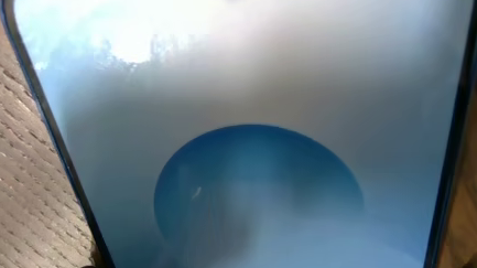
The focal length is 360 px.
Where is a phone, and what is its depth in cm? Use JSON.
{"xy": [252, 86], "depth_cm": 6.4}
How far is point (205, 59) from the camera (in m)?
0.062
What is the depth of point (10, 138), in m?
0.076
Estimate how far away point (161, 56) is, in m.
0.062
